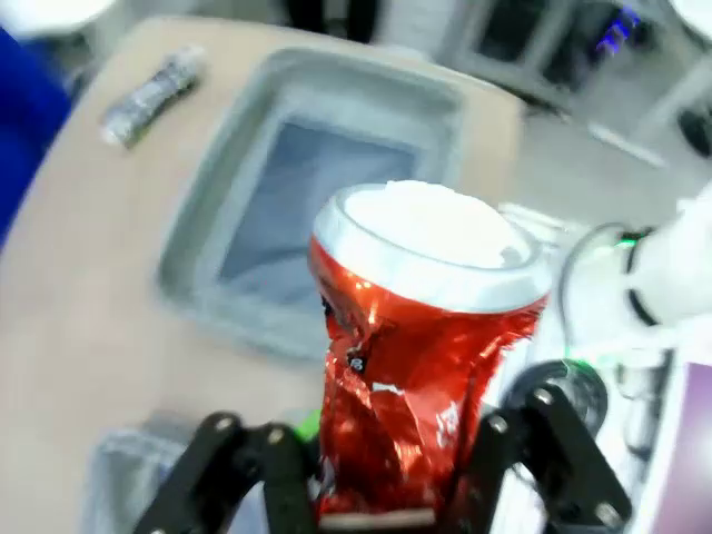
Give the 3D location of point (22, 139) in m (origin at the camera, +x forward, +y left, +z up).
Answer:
(0.409, 0.473, 0.189)

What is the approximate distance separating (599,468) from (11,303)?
0.567 meters

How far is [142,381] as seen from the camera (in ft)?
1.177

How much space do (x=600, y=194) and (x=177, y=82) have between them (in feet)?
5.003

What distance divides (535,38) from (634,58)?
95.7 cm

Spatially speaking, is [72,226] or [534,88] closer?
[72,226]

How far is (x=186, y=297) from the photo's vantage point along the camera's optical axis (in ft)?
1.196

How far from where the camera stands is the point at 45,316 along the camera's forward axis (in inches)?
14.50

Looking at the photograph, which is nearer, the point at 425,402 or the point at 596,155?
the point at 425,402

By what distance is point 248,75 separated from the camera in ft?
1.543

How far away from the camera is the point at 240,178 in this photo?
41.6cm

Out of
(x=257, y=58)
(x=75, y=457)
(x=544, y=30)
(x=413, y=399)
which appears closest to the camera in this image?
(x=413, y=399)

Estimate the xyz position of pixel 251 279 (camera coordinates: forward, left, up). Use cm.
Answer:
(38.8, 10.2, -0.7)

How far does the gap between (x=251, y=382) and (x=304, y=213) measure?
0.584 ft

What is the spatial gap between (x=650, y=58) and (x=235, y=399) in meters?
2.539

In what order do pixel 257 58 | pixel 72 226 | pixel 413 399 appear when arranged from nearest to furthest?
pixel 413 399 → pixel 72 226 → pixel 257 58

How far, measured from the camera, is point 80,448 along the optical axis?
331 mm

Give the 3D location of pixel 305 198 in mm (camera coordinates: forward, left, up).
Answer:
(417, 53, 78)

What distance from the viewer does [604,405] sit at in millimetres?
475

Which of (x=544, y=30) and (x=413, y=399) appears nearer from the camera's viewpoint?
(x=413, y=399)

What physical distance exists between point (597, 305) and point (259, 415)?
421 millimetres

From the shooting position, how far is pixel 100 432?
1.114ft

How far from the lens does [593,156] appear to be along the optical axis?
56.25 inches
